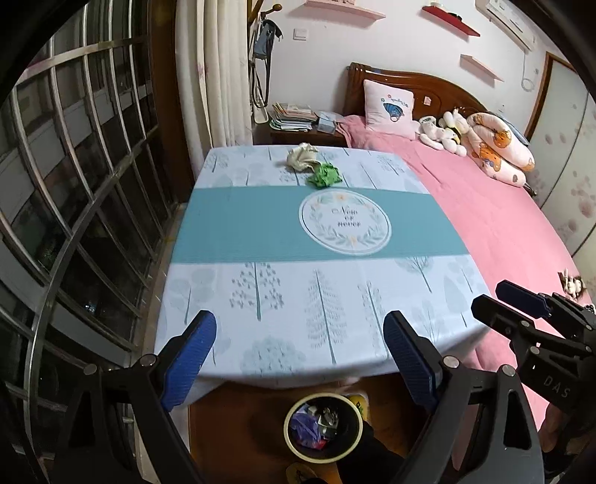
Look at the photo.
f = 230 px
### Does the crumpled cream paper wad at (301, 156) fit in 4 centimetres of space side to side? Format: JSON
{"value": false}

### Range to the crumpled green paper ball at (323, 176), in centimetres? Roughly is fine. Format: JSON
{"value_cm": 52}

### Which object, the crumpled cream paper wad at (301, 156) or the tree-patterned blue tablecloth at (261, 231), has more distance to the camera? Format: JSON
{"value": "crumpled cream paper wad"}

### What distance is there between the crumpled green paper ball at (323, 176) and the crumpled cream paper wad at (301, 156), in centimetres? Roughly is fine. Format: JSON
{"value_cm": 10}

